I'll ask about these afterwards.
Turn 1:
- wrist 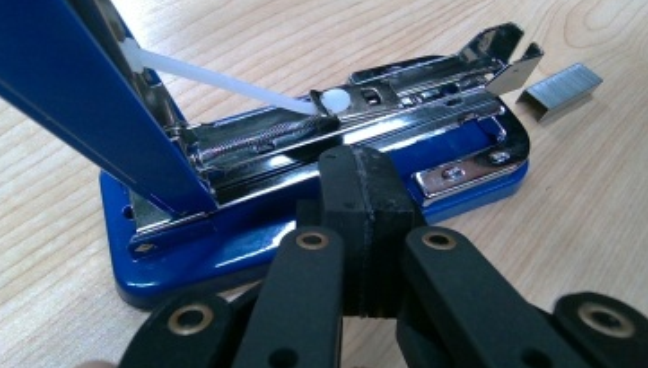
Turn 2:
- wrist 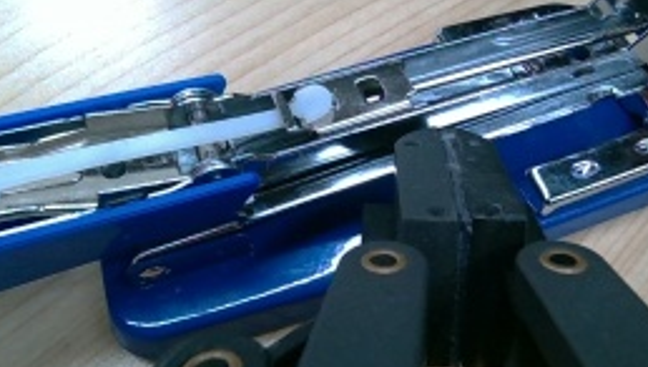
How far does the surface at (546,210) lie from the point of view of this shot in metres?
0.108 m

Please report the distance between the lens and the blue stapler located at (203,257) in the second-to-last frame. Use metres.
0.100 m

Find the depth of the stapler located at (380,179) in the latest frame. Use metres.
0.104 m

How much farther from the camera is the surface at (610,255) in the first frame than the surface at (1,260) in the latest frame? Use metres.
0.040 m

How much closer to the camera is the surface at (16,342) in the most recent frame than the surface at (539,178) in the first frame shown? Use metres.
0.030 m

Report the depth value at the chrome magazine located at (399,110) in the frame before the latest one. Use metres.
0.114 m

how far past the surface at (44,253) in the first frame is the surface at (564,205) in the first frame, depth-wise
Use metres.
0.028 m

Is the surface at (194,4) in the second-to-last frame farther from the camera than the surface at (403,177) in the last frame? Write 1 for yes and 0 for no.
1

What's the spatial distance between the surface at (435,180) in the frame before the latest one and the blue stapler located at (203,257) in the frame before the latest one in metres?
0.068 m

